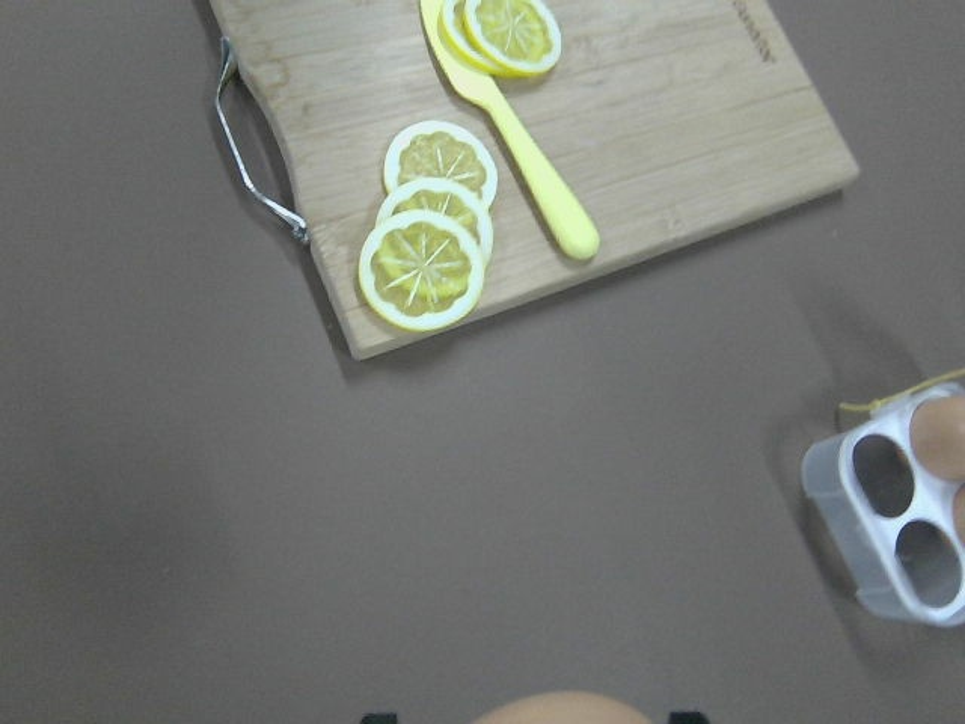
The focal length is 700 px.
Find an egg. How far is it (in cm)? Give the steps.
Location: (940, 418)
Edge pixels: (937, 398), (937, 475)
Apparent span = 475 - 398 = 77 px
Physical span ~ 3.8 cm
Distance = focal length * physical span / apparent span = 700 * 3.8 / 77 = 34.5 cm
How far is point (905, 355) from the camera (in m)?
0.398
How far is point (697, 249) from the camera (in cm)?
38.6
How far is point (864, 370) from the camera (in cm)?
38.9
